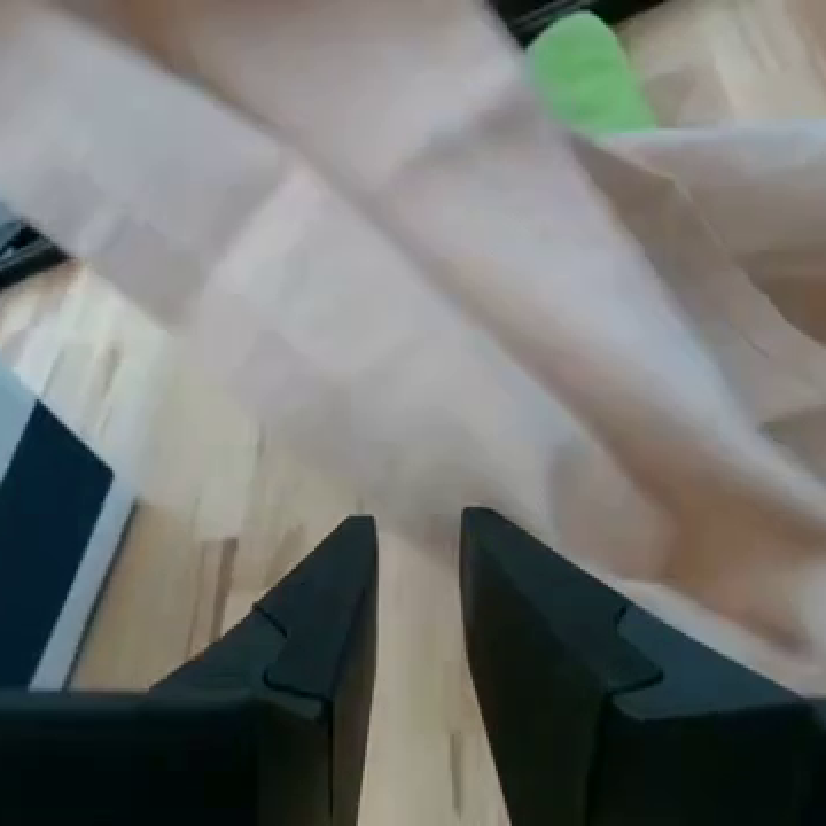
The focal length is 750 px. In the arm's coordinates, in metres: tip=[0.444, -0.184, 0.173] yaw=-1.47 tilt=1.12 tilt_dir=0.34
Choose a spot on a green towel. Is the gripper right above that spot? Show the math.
Green towel: at (588, 83)
Spot straight below the gripper: (645, 817)
Offset right in the picture: about 0.065 m (as if seen from straight overhead; perspective puts the point's pixel left of the landing spot)
Offset up in the picture: about 0.351 m
Picture right, in the arm's axes = (cos(yaw), sin(yaw)) = (cos(-1.47), sin(-1.47)) = (0.101, -0.995)
Picture up, in the arm's axes = (-sin(yaw), cos(yaw)) = (0.995, 0.101)
Move = offset right * picture right + offset up * picture up = 0.065 * (0.101, -0.995) + 0.351 * (0.995, 0.101) = (0.356, -0.029) m
Goal = tip + move = (0.444, -0.184) + (0.356, -0.029) = (0.800, -0.213) m
Length of the move = sqrt(0.356^2 + (-0.029)^2) = 0.357 m
Lined up (within 0.02 m)? 0.357 >= 0.02, so no
